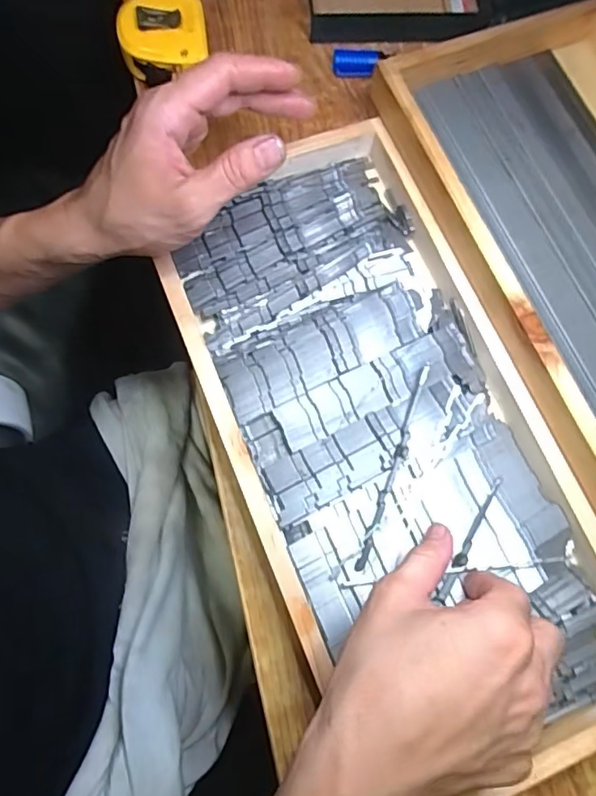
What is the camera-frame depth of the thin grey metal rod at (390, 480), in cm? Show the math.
Edge pixels: (427, 365), (359, 572)
True size across the view ≈ 13.8 cm
Size in pixels = √((427 - 359)² + (572 - 365)²) = 218 px
Focal length ≈ 540 px
Distance = focal length · true size / size in pixels = 540 · 13.8 / 218 = 34.2 cm
